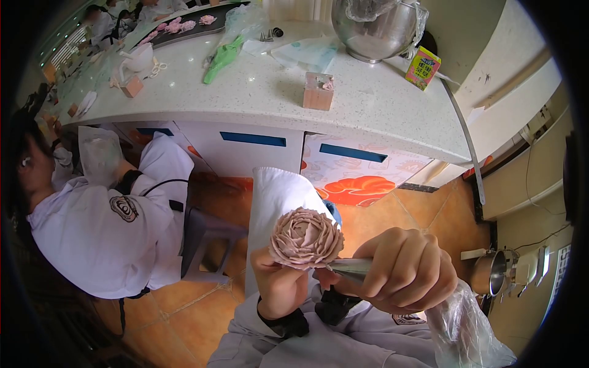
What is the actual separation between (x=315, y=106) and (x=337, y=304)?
31.5 cm

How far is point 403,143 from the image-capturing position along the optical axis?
0.325 m

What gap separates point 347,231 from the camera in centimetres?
108.7

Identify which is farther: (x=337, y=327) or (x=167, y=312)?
(x=167, y=312)

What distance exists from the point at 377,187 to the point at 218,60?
2.496 ft

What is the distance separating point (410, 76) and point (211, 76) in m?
0.494

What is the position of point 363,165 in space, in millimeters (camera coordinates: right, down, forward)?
(252, -46, 624)

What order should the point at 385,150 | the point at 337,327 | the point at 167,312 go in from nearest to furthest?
the point at 337,327
the point at 385,150
the point at 167,312

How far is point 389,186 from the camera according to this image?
0.742 m

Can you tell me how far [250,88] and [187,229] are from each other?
0.513m

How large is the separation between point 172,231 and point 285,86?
0.507 metres

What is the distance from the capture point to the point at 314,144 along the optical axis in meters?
0.568

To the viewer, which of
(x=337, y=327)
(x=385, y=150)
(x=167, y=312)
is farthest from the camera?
(x=167, y=312)

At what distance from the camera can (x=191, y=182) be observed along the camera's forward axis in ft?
3.303

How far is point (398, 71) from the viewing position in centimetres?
39.6

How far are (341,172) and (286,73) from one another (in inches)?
17.49

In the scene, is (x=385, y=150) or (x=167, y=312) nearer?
(x=385, y=150)

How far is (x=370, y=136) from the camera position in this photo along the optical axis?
331 millimetres

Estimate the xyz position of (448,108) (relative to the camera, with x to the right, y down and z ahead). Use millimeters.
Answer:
(431, -194, 356)

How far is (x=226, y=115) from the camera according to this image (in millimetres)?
342

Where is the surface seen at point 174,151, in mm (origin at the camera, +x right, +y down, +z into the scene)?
(-426, -100, 595)

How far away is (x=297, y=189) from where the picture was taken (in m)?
0.421
